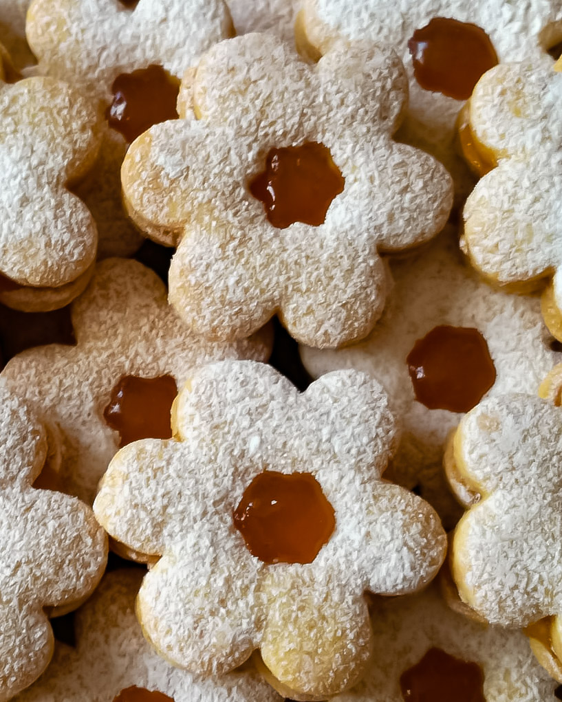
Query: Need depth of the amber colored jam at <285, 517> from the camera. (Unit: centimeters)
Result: It's 16.8 centimetres away.
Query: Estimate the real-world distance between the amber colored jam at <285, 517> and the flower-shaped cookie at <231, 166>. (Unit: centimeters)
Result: Around 5.3 centimetres, point to point.
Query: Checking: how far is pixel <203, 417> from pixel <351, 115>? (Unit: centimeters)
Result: Roughly 5.1 centimetres in a straight line.
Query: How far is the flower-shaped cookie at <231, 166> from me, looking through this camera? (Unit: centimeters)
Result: Close to 17.4 centimetres.
